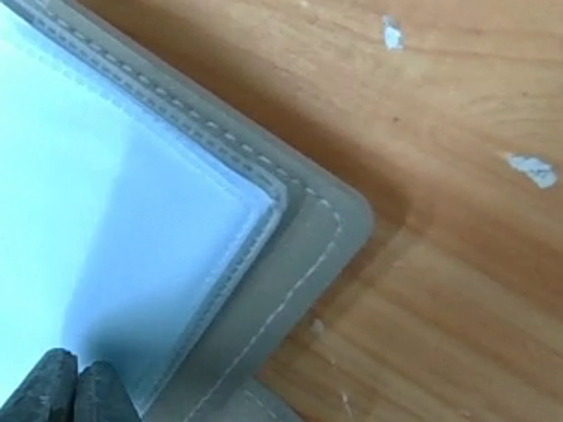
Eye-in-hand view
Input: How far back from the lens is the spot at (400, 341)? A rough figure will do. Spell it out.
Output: thirteen centimetres
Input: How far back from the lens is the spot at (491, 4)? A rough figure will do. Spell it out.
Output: eleven centimetres
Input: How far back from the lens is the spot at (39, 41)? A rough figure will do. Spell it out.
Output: twelve centimetres
